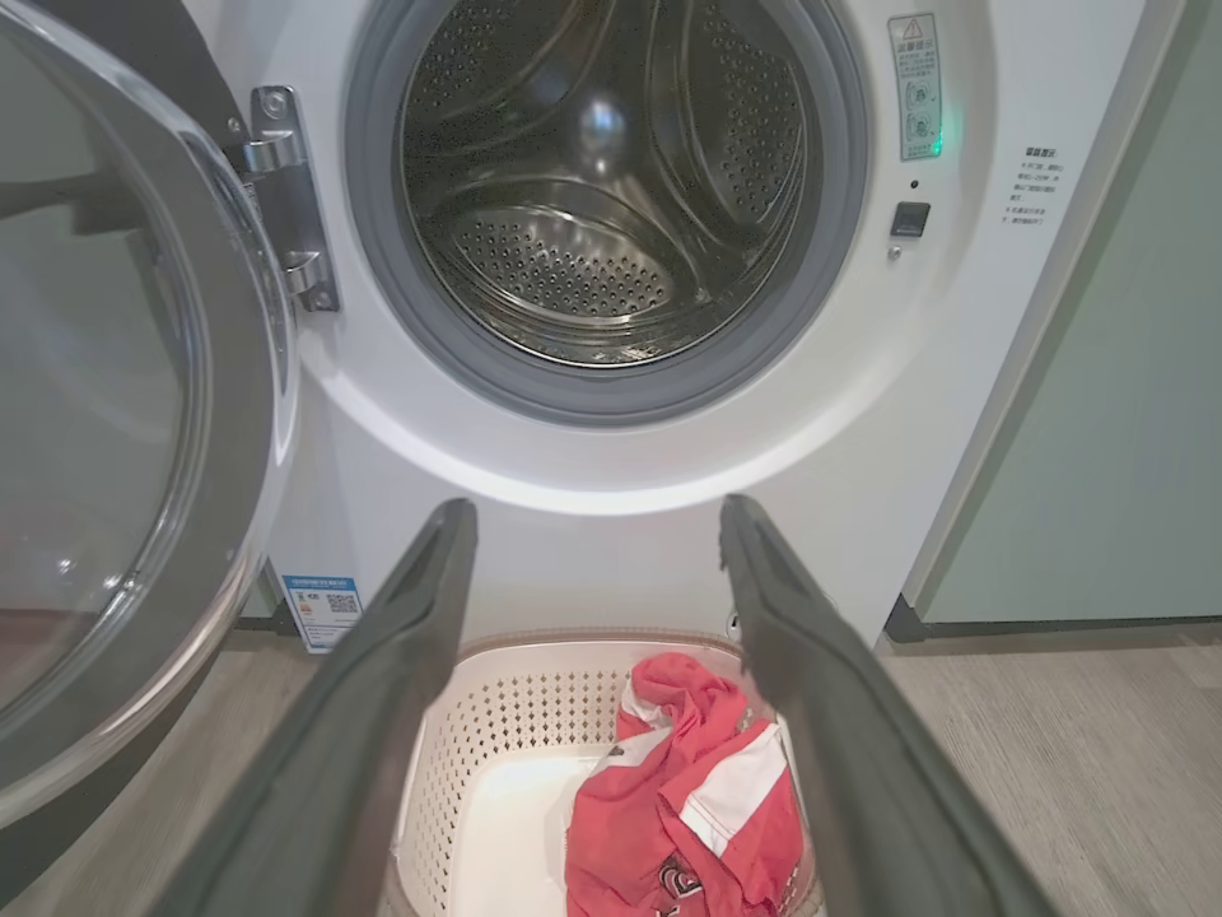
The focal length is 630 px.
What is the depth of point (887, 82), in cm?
37.3
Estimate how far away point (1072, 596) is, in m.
0.641
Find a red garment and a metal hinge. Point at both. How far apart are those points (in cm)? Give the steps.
Red garment: pixel (684, 832), depth ≈ 43.5 cm
Metal hinge: pixel (276, 170), depth ≈ 38.3 cm
Offset across the image ≈ 51.0 cm
Depth offset = 43.5 - 38.3 = 5.2 cm
Distance = √(offset across the image² + depth offset²) = √(51.0² + 5.2²) = 51.3 cm
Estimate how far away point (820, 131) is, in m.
0.395
